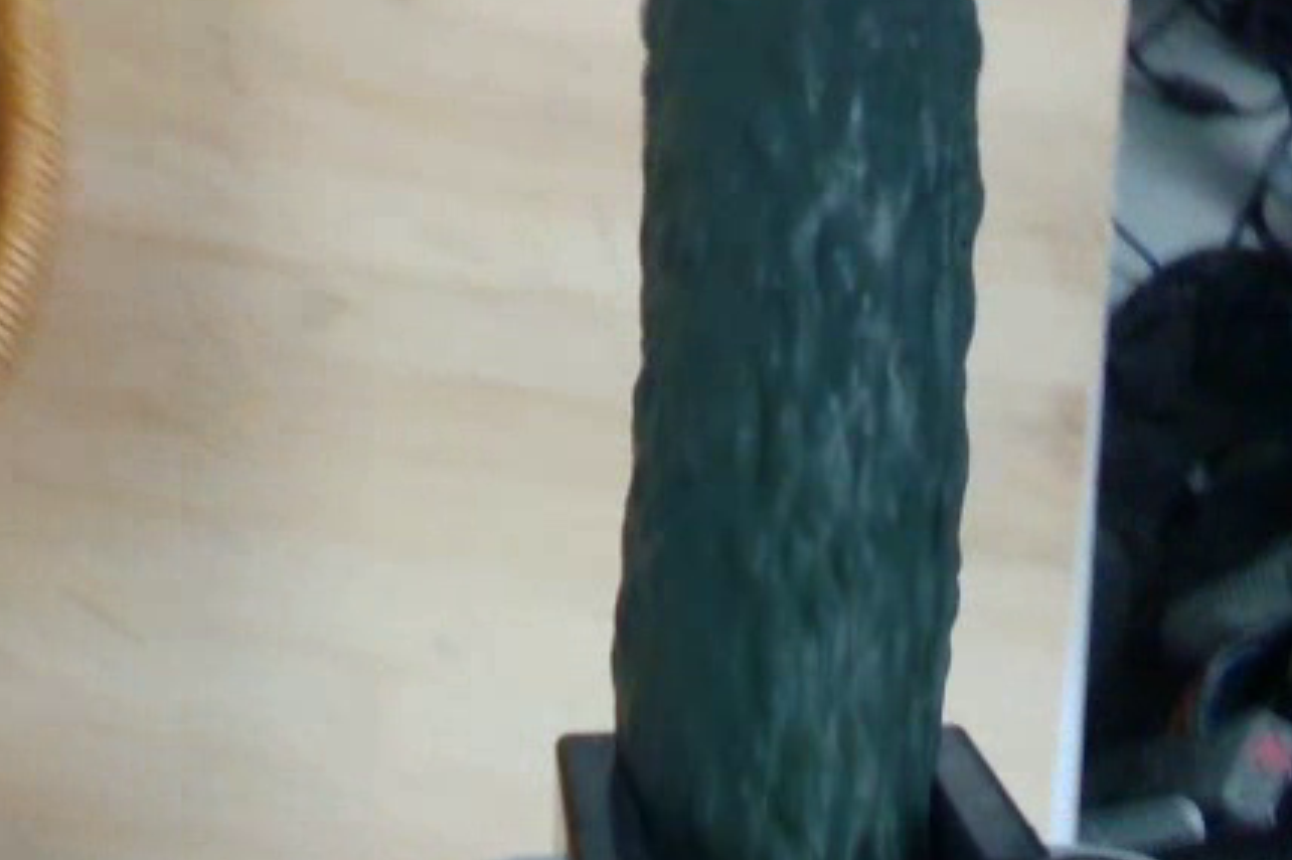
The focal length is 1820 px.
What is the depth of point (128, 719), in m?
0.413
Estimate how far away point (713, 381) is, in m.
0.169
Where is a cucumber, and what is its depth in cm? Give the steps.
Location: (789, 589)
Opposite edges: (628, 498), (957, 509)
Span in pixels = sqrt((957 - 628)**2 + (509 - 498)**2) = 329 px
True span ~ 3.1 cm
Distance from the camera = focal length * true span / span in pixels = 1820 * 3.1 / 329 = 17.1 cm
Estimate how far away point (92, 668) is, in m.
0.415
